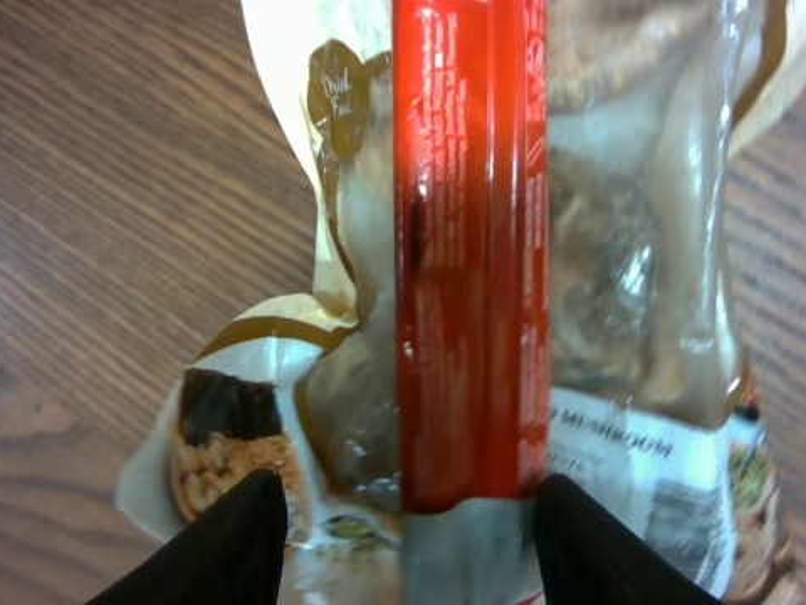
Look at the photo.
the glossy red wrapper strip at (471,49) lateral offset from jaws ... Right 0.9 cm.
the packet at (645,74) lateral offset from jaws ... Right 4.2 cm.
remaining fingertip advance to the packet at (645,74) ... 3.5 cm.
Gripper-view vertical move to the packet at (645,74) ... Up.
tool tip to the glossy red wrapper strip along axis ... 2.2 cm.
